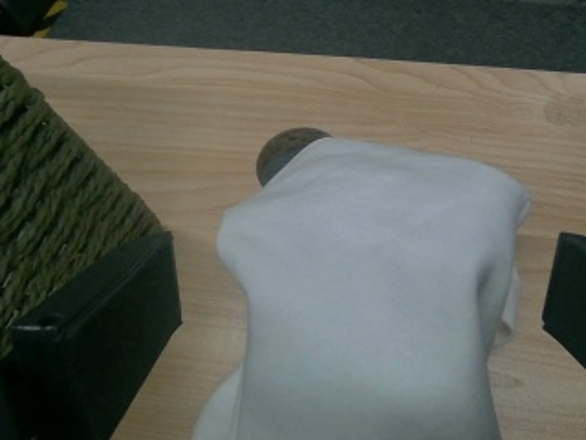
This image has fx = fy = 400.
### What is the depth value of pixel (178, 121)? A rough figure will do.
25 centimetres

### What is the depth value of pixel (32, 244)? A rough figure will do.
14 centimetres

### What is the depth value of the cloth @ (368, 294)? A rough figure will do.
11 centimetres

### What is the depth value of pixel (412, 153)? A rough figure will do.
17 centimetres

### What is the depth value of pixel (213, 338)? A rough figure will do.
19 centimetres

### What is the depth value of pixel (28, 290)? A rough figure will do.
14 centimetres

